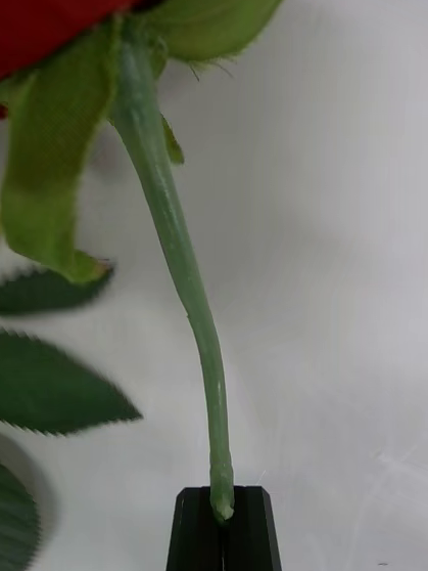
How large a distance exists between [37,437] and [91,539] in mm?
45

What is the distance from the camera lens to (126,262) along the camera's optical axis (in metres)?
0.12

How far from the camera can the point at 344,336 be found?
12.1 centimetres

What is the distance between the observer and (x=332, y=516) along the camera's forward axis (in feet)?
0.44

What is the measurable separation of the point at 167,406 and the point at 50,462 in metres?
0.05

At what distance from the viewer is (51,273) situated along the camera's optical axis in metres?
0.12

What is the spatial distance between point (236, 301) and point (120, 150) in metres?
0.05

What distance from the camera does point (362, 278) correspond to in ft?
0.38

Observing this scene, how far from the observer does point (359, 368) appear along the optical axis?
123 mm

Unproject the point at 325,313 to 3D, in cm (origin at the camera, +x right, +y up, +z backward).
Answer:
(3.3, -0.8, -12.0)

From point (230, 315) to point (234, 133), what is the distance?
5.2 cm

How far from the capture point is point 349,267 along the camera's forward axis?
0.12m

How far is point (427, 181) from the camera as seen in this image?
0.359 feet

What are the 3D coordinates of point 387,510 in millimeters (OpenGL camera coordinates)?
(59, -77, -133)

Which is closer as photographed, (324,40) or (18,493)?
(324,40)

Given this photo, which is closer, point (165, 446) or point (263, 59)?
point (263, 59)

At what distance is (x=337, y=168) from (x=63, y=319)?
3.63 inches

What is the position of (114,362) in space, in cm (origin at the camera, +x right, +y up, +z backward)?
(-3.1, -2.5, -12.7)

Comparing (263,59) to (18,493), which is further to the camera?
(18,493)

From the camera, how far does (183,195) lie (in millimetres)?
115

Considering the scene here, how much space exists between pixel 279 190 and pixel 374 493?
105 mm
